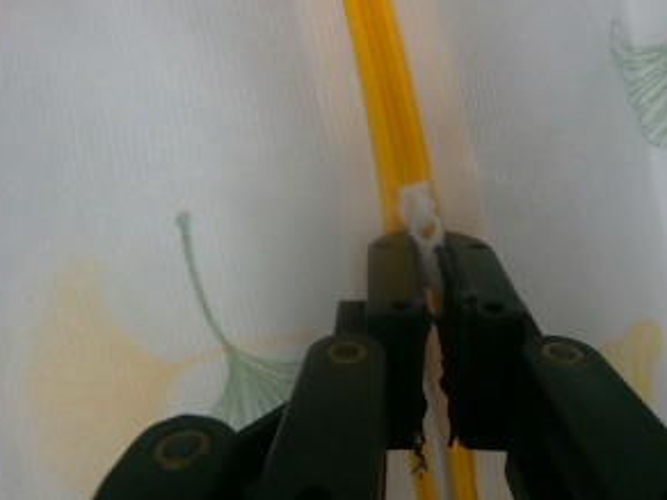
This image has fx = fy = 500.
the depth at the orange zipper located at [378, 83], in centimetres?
12.1 centimetres

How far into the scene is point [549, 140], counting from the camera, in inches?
4.9 inches

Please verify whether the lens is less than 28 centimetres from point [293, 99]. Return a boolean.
true

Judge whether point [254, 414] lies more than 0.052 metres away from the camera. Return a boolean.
true

